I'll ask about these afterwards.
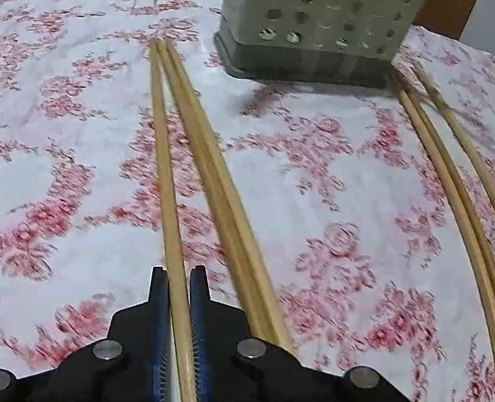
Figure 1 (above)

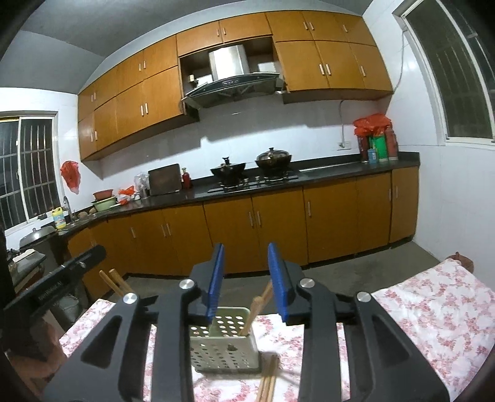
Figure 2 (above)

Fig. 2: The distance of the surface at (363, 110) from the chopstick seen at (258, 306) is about 2.250m.
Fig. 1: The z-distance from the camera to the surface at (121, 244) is 0.136m.
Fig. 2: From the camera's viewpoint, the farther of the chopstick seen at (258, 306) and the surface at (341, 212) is the surface at (341, 212).
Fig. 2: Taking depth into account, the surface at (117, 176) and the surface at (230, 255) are 1.871m apart.
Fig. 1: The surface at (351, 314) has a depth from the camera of 0.142m.
